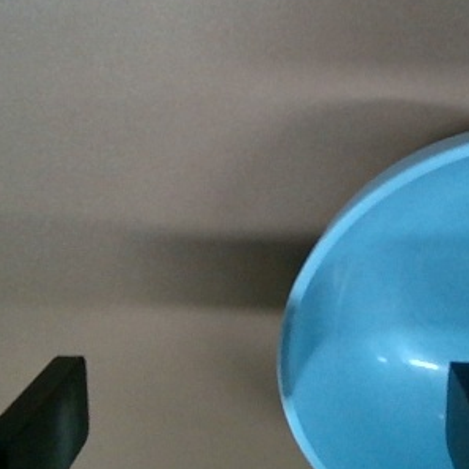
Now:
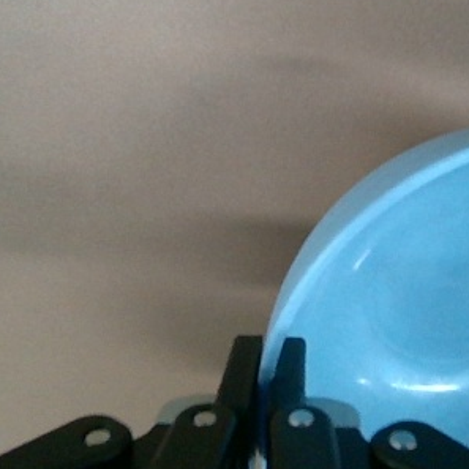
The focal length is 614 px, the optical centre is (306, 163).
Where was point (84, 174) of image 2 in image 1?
[178, 89]
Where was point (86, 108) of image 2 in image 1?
[176, 7]
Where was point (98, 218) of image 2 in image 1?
[197, 142]
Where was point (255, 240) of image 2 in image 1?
[382, 154]
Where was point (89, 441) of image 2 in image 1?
on the gripper
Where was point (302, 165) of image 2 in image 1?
[436, 53]
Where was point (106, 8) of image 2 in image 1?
out of view
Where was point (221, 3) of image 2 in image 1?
out of view
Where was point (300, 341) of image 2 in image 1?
on the gripper
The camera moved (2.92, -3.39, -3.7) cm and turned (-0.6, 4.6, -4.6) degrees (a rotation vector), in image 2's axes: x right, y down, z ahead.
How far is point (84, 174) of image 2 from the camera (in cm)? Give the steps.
In image 1: (178, 89)
Lens distortion: small
With the camera's turn undone = (178, 89) rotated by (0.6, -4.6, 4.6) degrees = (132, 69)
Shift in y = 69 - 174 = -105 px
Pixels from centre = 69 - 163 = -94 px
Depth = (focal length * move down - pixels from centre * move ahead) / shift = (614 * (-3.39) - (-94) * (-3.7)) / (-105) = (-2081.46 - 347.8) / (-105) = -2429.26 / (-105) = 23.1 cm
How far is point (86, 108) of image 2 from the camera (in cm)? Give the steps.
In image 1: (176, 7)
Lens distortion: small
With the camera's turn undone = (176, 7) rotated by (0.6, -4.6, 4.6) degrees = (137, -15)
Shift in y = -15 - 108 = -123 px
Pixels from centre = -15 - 163 = -178 px
Depth = (focal length * move down - pixels from centre * move ahead) / shift = (614 * (-3.39) - (-178) * (-3.7)) / (-123) = (-2081.46 - 658.6) / (-123) = -2740.06 / (-123) = 22.3 cm
